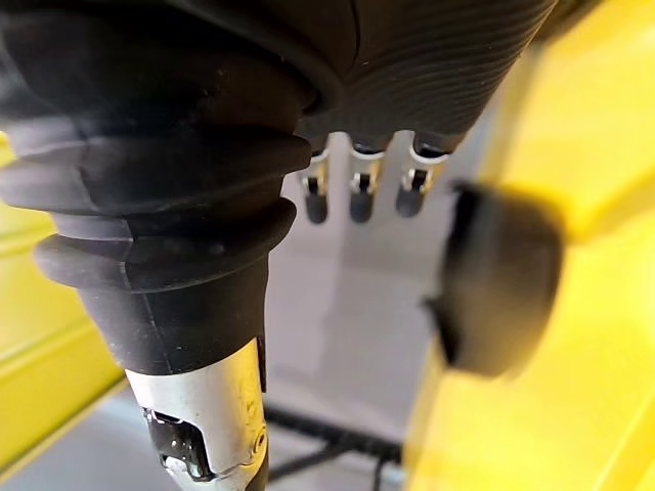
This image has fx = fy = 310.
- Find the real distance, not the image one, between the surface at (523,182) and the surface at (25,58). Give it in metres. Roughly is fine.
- 0.23 m
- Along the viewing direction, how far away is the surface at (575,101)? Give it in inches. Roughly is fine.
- 6 in
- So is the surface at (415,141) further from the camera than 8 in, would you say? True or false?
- false
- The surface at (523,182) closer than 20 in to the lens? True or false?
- true
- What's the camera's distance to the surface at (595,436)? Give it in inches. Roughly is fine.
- 6 in
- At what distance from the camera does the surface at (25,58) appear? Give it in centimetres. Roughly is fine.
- 4 cm
